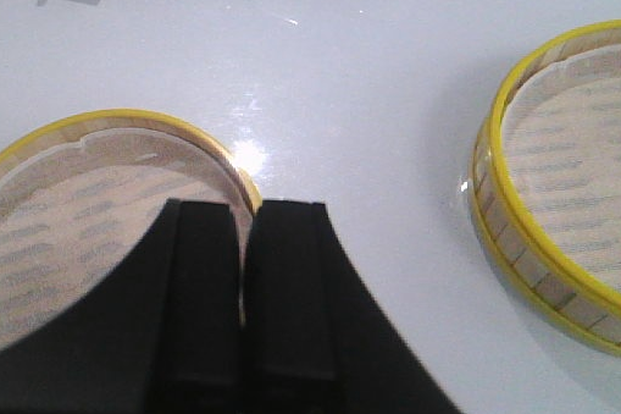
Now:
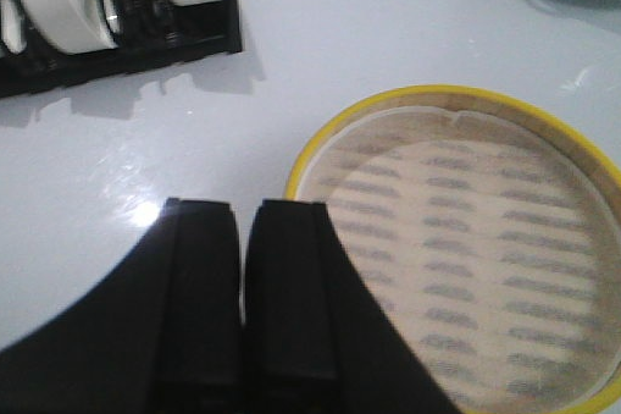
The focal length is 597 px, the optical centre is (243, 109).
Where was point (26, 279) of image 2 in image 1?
[209, 122]
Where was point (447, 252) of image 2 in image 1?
out of view
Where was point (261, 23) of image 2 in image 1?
out of view
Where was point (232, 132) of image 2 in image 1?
[428, 18]
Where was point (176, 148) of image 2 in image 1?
[366, 26]
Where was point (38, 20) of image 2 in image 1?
out of view
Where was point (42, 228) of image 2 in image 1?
[226, 81]
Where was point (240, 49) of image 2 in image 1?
out of view
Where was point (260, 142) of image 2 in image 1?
[459, 31]
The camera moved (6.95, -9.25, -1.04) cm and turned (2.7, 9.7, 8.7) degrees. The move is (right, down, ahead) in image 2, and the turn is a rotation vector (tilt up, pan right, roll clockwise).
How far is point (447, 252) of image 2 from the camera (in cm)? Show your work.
Same point in image 1: out of view, so can't triangulate
Estimated depth: about 39.0 cm
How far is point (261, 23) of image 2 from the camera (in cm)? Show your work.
Same point in image 1: out of view, so can't triangulate
Estimated depth: about 63.4 cm
